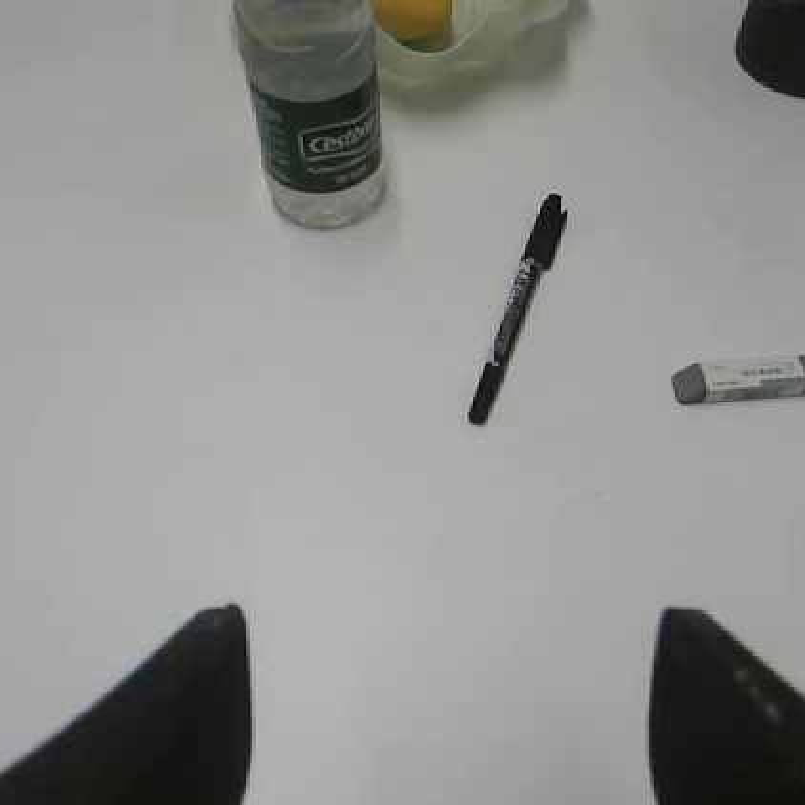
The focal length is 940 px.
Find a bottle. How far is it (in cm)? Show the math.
Location: (306, 48)
Opposite edges: (255, 115), (379, 107)
Span in pixels = sqrt((379 - 255)**2 + (115 - 107)**2) = 124 px
Actual span ~ 5.6 cm
Distance = focal length * actual span / span in pixels = 940 * 5.6 / 124 = 42.5 cm
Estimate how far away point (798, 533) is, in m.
0.38
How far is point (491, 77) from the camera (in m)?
0.54
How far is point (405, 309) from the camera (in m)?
0.44
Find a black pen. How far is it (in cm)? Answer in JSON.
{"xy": [552, 218], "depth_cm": 46.3}
